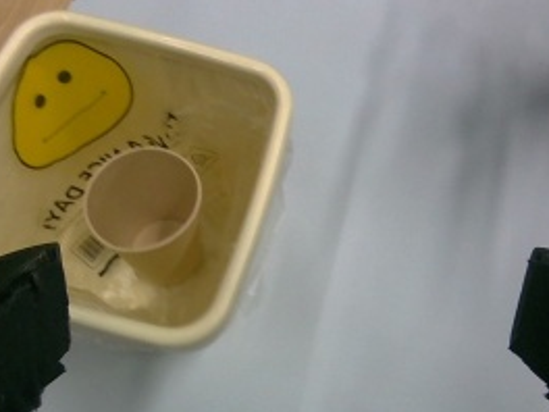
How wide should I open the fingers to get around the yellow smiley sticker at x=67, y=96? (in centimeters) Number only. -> 7.1
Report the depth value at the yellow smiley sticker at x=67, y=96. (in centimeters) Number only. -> 28.0
